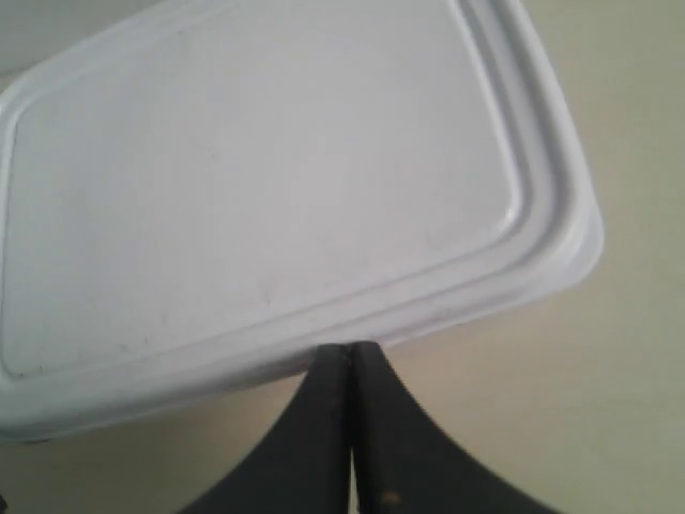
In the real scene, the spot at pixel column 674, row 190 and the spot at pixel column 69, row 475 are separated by two hundred fifty millimetres, point to point.
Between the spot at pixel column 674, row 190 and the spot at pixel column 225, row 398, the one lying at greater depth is the spot at pixel column 225, row 398.
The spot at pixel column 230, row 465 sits one hundred ninety-four millimetres from the camera.
